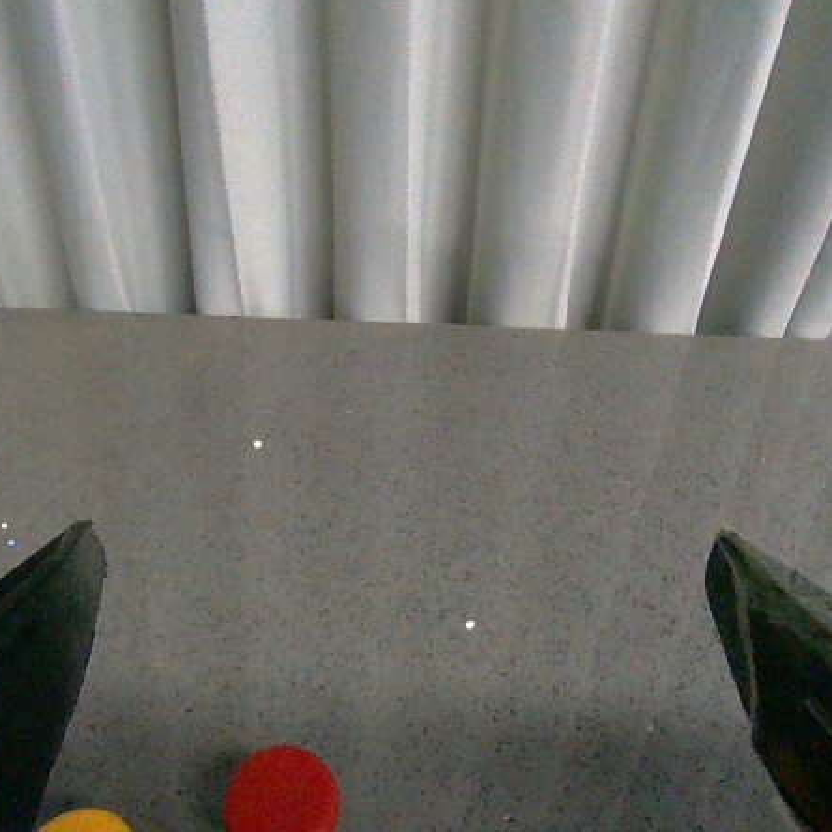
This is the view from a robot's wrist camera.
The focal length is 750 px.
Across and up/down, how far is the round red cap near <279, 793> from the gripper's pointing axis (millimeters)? 25mm to the left / 164mm down
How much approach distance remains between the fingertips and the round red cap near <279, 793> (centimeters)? 6.7cm
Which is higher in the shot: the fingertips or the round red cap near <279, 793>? the fingertips
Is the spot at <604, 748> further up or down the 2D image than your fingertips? down
